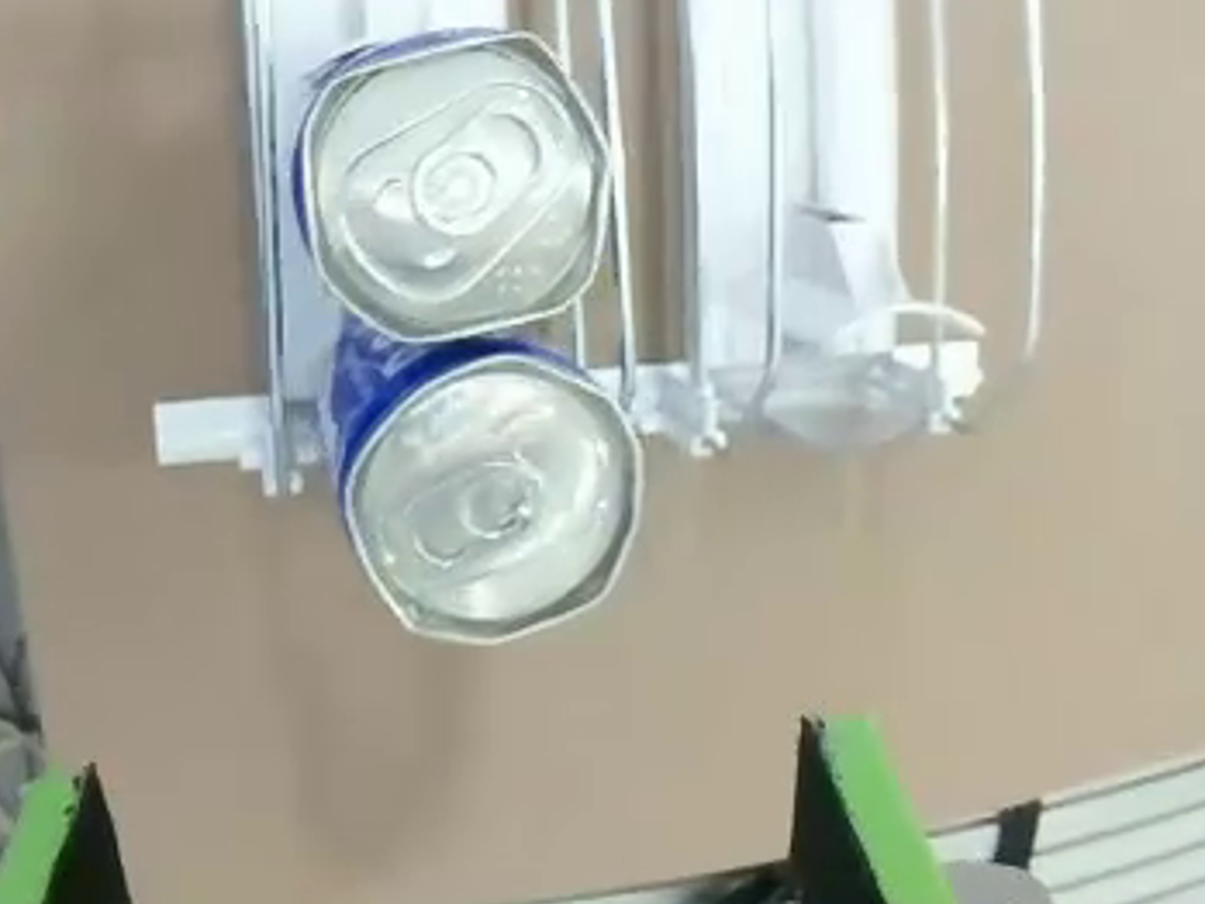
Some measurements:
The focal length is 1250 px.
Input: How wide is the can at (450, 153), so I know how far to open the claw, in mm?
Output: Looks like 51 mm.
